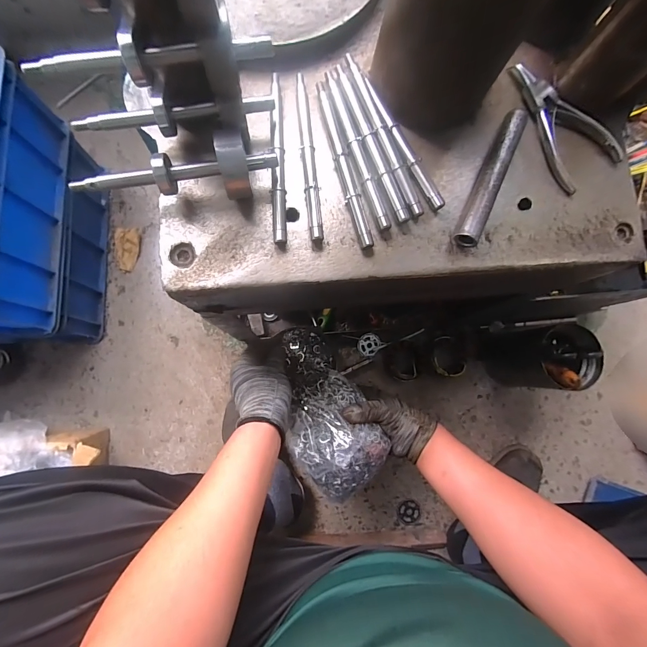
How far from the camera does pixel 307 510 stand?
687 mm

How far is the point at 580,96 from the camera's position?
34.1 centimetres

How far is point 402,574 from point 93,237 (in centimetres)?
77.3

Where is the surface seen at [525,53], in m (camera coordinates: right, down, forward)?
(0.209, -0.280, 0.350)

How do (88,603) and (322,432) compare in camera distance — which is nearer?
(88,603)

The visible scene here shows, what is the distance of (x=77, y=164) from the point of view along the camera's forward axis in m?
0.627

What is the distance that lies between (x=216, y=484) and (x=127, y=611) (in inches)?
4.34

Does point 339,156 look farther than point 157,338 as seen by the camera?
No

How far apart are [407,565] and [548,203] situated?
1.277ft

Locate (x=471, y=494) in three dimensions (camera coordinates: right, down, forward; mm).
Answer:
(175, 202, 400)

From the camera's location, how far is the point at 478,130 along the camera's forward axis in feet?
1.100

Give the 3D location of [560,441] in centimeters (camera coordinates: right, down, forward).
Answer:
(52.0, 25.9, 74.2)

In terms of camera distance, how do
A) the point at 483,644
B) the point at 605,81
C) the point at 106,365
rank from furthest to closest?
the point at 106,365 → the point at 605,81 → the point at 483,644

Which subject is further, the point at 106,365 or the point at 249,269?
the point at 106,365

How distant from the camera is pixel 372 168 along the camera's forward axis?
30.6 centimetres

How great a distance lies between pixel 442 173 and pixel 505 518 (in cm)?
36.7

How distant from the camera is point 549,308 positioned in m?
0.732

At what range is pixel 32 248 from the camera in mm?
523

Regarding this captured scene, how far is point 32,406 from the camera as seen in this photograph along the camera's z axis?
67.6 cm

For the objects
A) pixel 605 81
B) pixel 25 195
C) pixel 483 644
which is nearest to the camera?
pixel 483 644

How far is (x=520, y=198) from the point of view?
0.327 metres

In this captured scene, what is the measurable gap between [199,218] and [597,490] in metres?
0.921

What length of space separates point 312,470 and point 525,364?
490 millimetres
